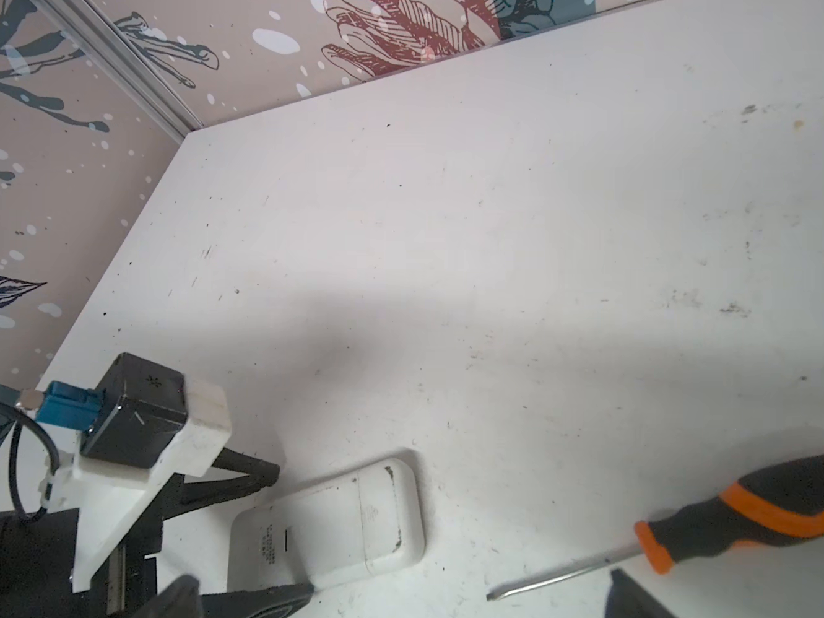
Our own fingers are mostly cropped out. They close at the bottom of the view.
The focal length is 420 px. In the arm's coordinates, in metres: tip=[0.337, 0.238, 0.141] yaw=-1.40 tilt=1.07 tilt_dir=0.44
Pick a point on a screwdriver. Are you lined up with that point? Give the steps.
Screwdriver: at (764, 506)
Where the gripper would land if it went straight down: (523, 608)
Offset right in the picture ~ 0.098 m
Offset up in the picture ~ 0.028 m
Picture right, in the arm's axes = (cos(yaw), sin(yaw)) = (cos(-1.40), sin(-1.40)) = (0.170, -0.985)
Picture up, in the arm's axes = (-sin(yaw), cos(yaw)) = (0.985, 0.170)
Move = offset right * picture right + offset up * picture up = 0.098 * (0.170, -0.985) + 0.028 * (0.985, 0.170) = (0.044, -0.092) m
Target = tip + move = (0.337, 0.238) + (0.044, -0.092) = (0.381, 0.146) m
Distance to move = sqrt(0.044**2 + (-0.092)**2) = 0.102 m
Lined up (within 0.02 m)? 0.102 >= 0.02, so no
